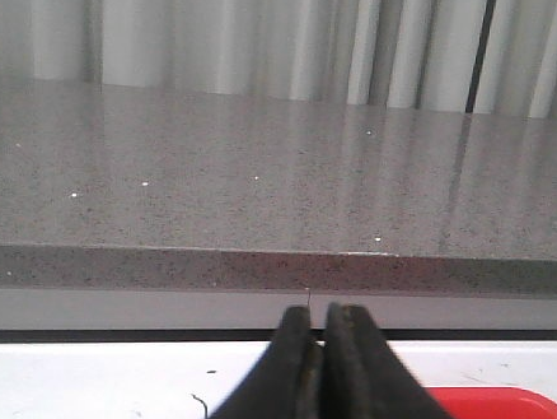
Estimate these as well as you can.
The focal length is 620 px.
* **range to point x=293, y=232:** 60.5 cm
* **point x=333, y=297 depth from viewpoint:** 58.9 cm
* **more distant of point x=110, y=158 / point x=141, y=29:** Point x=141, y=29
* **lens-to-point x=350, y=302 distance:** 59.4 cm
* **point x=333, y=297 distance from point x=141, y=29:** 68.1 cm
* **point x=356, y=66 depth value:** 113.3 cm
